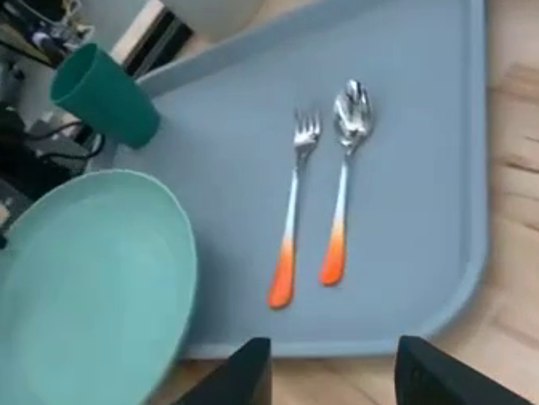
(1) Quick check: width of the teal cup @ <95, 92> (meters)?
Solution: 0.068 m.
(2) Give an estimate of the overall length of the teal cup @ <95, 92>. Report lengths in meters.
Solution: 0.126 m.
(3) Along the viewing direction, how far away is the fork @ <308, 121> (meters)?
Solution: 0.472 m.
(4) Estimate the real-world distance between the tray @ <392, 32> and the teal cup @ <95, 92>. Report lengths in meters.
Solution: 0.315 m.
